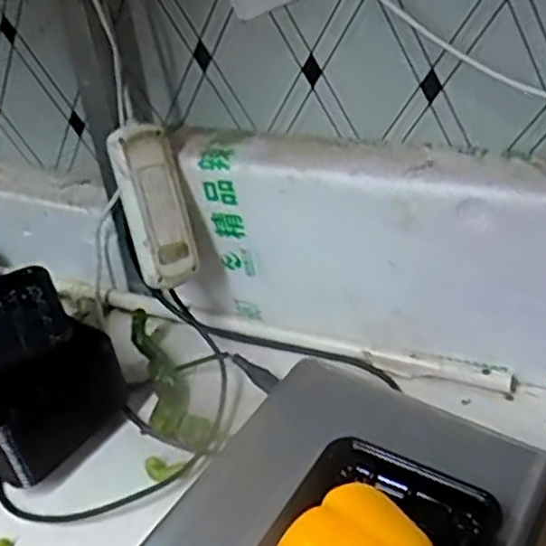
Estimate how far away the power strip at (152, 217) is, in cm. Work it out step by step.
Edges: (131, 123), (176, 286)
Actual size ≈ 16.8 cm
Size in pixels = √((176 − 131)² + (286 − 123)²) = 169 px
Focal length ≈ 720 px
Depth = focal length × actual size / size in pixels = 720 × 16.8 / 169 = 71.6 cm
